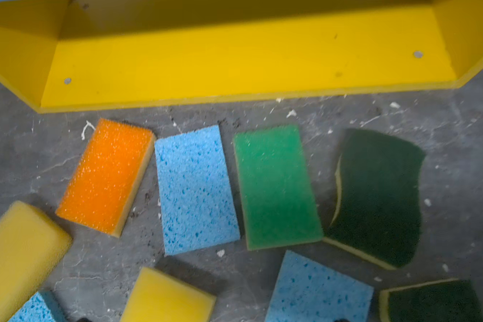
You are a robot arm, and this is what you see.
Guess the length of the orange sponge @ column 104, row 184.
Around 4.4 in
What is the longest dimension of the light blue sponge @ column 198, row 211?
Around 4.7 in
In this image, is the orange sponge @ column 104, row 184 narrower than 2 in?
No
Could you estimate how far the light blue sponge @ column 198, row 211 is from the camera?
Around 9.6 in
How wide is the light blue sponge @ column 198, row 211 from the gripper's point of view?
Around 2.9 in
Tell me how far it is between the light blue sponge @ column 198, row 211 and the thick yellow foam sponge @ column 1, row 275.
Around 7.9 in
